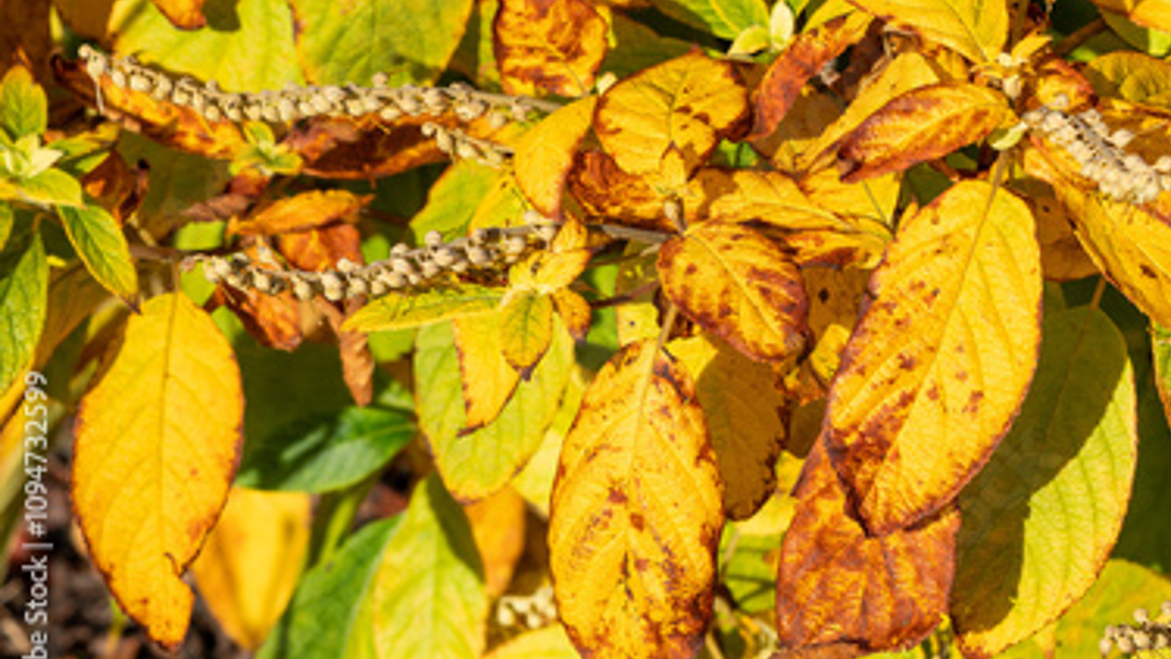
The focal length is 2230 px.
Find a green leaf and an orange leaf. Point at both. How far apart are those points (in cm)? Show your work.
Green leaf: pixel (1047, 488), depth ≈ 50.1 cm
Orange leaf: pixel (635, 523), depth ≈ 47.0 cm
Offset in the image plane ≈ 9.1 cm
Depth offset = 50.1 - 47.0 = 3.1 cm
Straight-line distance = sqrt(offset in the image plane^2 + depth offset^2) = sqrt(9.1^2 + 3.1^2) = 9.6 cm
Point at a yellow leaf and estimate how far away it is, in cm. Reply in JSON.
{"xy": [157, 457], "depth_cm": 52.3}
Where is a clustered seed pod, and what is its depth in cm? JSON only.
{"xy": [313, 98], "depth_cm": 48.4}
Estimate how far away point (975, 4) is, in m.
0.469
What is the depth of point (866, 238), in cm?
47.1
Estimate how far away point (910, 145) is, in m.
0.437
